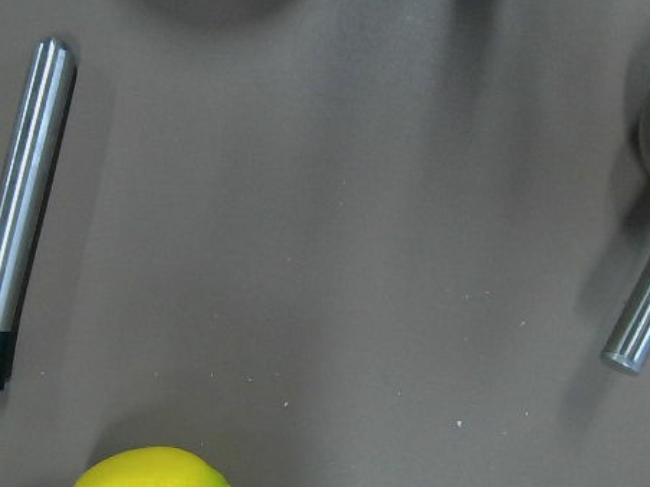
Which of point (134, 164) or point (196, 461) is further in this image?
point (134, 164)

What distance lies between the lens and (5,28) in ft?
1.309

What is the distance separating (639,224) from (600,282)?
3.8 centimetres

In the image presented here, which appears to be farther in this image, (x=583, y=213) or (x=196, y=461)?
(x=583, y=213)

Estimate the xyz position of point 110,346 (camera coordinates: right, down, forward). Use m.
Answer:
(-0.126, 0.061, 0.380)

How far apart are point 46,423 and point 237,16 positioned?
265 mm

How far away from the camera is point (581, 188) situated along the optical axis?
38.2 centimetres

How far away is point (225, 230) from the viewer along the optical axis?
38.5cm

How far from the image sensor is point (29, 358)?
38.1 cm

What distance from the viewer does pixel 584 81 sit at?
388mm

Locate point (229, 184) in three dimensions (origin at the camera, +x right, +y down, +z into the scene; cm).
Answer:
(-5.6, -3.4, 38.7)

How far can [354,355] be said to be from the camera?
0.376 metres

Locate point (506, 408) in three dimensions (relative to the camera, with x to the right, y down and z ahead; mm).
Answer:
(100, 92, 372)

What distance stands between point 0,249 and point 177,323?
0.108 m

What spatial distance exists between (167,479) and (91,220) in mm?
158

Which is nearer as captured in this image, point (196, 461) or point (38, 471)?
point (196, 461)

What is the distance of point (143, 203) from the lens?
38.7 centimetres

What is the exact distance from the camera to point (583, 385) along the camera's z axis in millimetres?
372

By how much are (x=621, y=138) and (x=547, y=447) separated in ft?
0.577

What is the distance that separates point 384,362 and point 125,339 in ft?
0.494

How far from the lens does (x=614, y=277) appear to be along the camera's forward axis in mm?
377
